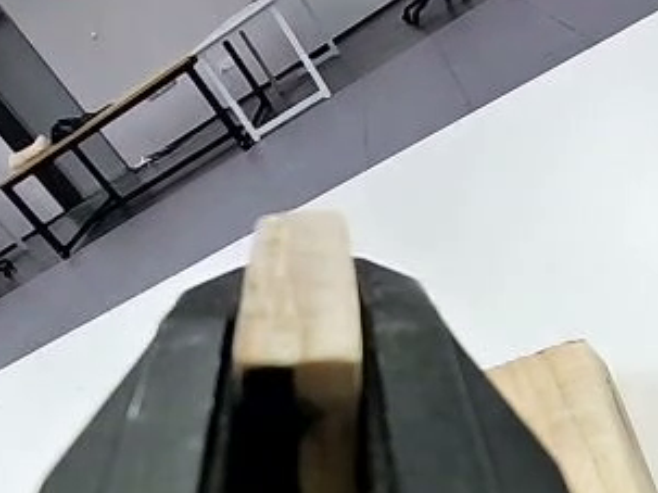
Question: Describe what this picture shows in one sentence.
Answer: A dark gripper holds a pale wooden block above a white surface with another block on it, while a long table and a white frame stand on a grey floor in the background.

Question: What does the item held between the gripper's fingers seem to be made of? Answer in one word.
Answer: Wood

Question: Answer this for the image: the crossbar seen at (300,283) closer to the camera than the spot at pixel (611,405)? (Y/N)
Answer: Y.

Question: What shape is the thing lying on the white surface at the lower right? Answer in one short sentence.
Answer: It looks like a rectangular block.

Question: Work out which of the spot at pixel (333,426) and the spot at pixel (548,376) is closer to the camera.
Answer: Closer: the spot at pixel (333,426)

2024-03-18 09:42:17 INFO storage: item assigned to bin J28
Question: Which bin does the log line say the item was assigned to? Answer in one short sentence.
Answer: The item was assigned to bin J28.

